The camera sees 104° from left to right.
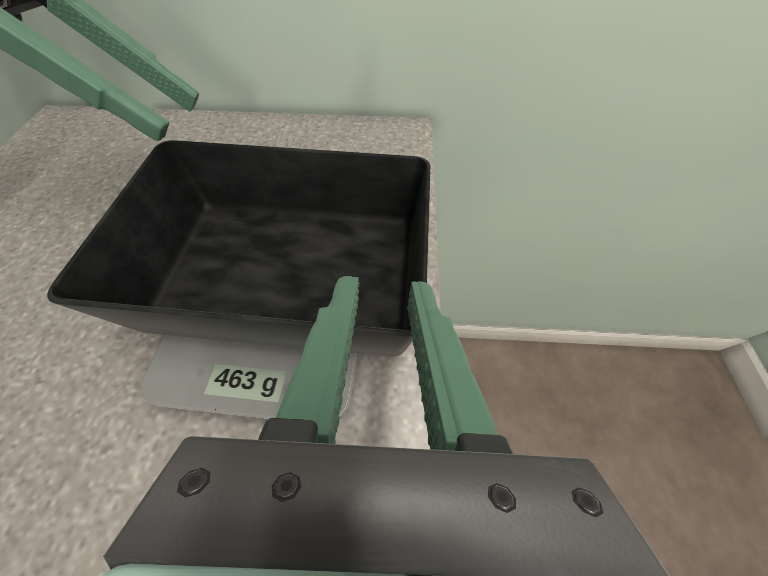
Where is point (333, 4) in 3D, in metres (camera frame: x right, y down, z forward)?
(-0.059, -0.329, 0.351)

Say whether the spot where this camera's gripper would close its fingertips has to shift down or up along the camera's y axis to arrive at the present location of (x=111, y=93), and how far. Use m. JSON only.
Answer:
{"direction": "up", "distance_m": 0.141}

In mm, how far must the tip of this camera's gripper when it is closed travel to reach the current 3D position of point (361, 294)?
113

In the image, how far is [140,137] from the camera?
429 mm

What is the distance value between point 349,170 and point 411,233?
0.274ft

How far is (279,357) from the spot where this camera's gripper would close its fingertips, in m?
0.134

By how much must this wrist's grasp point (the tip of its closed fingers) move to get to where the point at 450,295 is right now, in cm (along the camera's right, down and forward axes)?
(20.6, 2.1, 76.7)

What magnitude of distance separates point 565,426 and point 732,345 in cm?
72.9

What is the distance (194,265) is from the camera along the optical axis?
294mm

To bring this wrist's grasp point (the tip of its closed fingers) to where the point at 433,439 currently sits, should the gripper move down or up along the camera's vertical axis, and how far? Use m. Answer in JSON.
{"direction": "down", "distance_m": 0.040}

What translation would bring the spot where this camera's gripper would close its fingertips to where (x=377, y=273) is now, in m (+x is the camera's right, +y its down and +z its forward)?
(-0.006, -0.017, 0.122)

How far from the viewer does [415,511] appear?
0.049 meters

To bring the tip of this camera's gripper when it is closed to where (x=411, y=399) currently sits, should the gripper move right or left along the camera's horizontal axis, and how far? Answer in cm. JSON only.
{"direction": "right", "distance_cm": 2.3}

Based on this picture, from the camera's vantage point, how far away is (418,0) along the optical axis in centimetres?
34.4

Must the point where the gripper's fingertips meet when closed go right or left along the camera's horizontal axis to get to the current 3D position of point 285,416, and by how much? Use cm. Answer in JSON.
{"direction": "left", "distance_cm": 2.5}

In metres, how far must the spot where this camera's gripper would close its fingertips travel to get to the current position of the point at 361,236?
0.157

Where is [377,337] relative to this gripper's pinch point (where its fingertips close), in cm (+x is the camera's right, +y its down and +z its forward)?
(-0.4, 2.9, 2.6)

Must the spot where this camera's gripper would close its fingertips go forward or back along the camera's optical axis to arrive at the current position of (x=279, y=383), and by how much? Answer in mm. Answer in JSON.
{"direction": "forward", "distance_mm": 74}

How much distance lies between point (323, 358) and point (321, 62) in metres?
0.449

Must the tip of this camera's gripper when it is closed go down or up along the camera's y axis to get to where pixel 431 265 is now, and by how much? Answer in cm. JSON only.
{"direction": "up", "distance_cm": 2.7}
